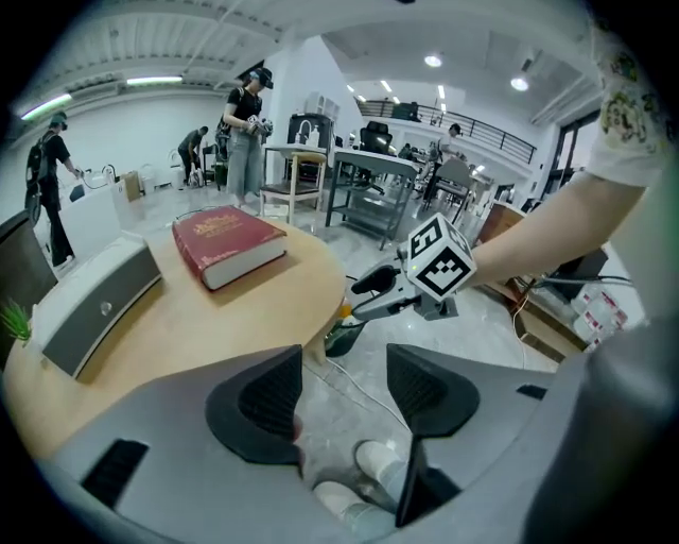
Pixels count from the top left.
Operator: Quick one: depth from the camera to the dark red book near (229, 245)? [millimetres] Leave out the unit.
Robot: 238
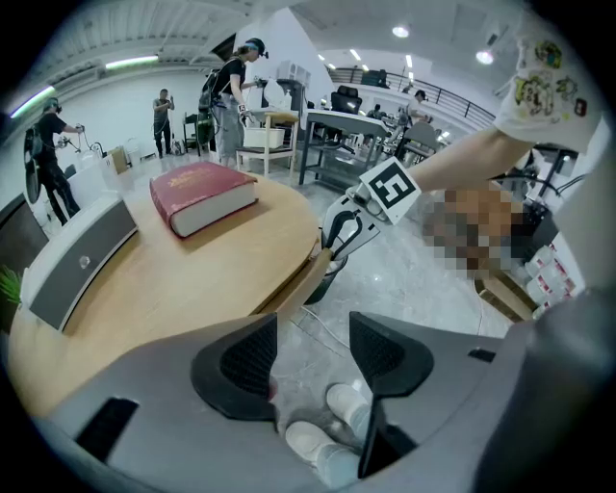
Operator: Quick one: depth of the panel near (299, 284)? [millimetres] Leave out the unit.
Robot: 194
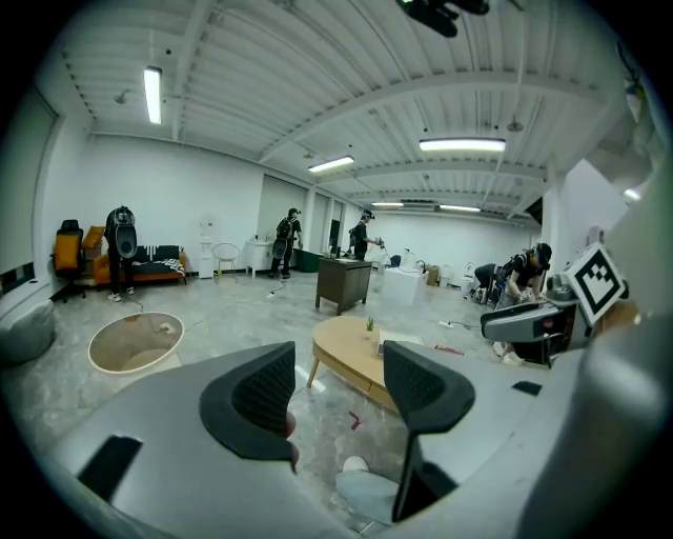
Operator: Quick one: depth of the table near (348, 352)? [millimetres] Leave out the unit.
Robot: 783
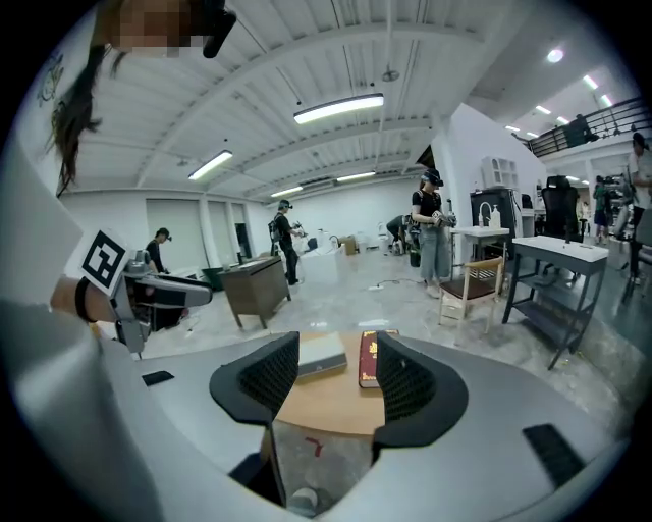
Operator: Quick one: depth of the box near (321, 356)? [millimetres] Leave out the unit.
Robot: 549
